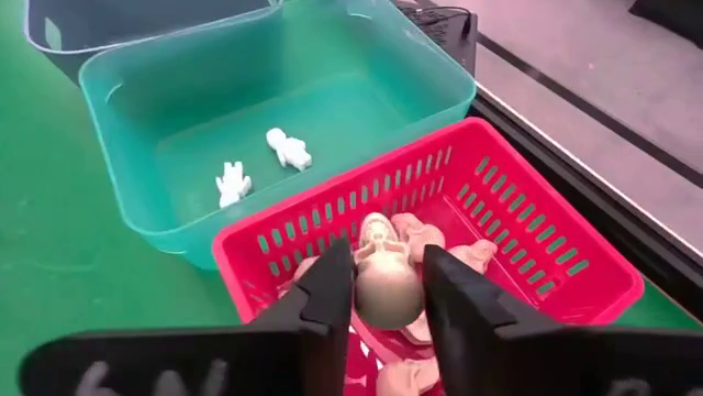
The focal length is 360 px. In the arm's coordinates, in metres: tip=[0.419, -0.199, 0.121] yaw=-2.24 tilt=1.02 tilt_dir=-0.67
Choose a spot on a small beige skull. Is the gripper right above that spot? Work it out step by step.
Small beige skull: at (387, 288)
Going straight down, the gripper lands at: (389, 259)
Offset right in the image ≈ -0.002 m
Offset up in the image ≈ -0.015 m
Image right, in the arm's axes = (cos(yaw), sin(yaw)) = (cos(-2.24), sin(-2.24)) = (-0.620, -0.784)
Image up, in the arm's axes = (-sin(yaw), cos(yaw)) = (0.784, -0.620)
Move = offset right · image right + offset up · image up = -0.002 · (-0.620, -0.784) + (-0.015) · (0.784, -0.620) = (-0.011, 0.011) m
New position = tip + move = (0.419, -0.199) + (-0.011, 0.011) = (0.408, -0.188) m
Distance to move = √((-0.011)² + 0.011²) = 0.016 m
Lined up (within 0.02 m)? 0.016 < 0.02, so yes
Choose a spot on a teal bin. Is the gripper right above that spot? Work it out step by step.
Teal bin: at (133, 121)
Going straight down, the gripper lands at: (389, 259)
Offset right in the image ≈ -0.149 m
Offset up in the image ≈ 0.121 m
Image right, in the arm's axes = (cos(yaw), sin(yaw)) = (cos(-2.24), sin(-2.24)) = (-0.620, -0.784)
Image up, in the arm's axes = (-sin(yaw), cos(yaw)) = (0.784, -0.620)
Move = offset right · image right + offset up · image up = -0.149 · (-0.620, -0.784) + 0.121 · (0.784, -0.620) = (0.187, 0.042) m
New position = tip + move = (0.419, -0.199) + (0.187, 0.042) = (0.606, -0.157) m
Distance to move = √(0.187² + 0.042²) = 0.192 m
Lined up (within 0.02 m)? 0.192 ≥ 0.02, so no
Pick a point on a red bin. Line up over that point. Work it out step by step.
Red bin: at (571, 270)
Going straight down, the gripper lands at: (389, 259)
Offset right in the image ≈ 0.094 m
Offset up in the image ≈ 0.026 m, after correcting for the viewing angle (in raw pixels, the point is below the landing spot)
Image right, in the arm's axes = (cos(yaw), sin(yaw)) = (cos(-2.24), sin(-2.24)) = (-0.620, -0.784)
Image up, in the arm's axes = (-sin(yaw), cos(yaw)) = (0.784, -0.620)
Move = offset right · image right + offset up · image up = 0.094 · (-0.620, -0.784) + 0.026 · (0.784, -0.620) = (-0.038, -0.090) m
New position = tip + move = (0.419, -0.199) + (-0.038, -0.090) = (0.381, -0.289) m
Distance to move = √((-0.038)² + (-0.090)²) = 0.098 m
Lined up already (within 0.02 m)? 0.098 ≥ 0.02, so no
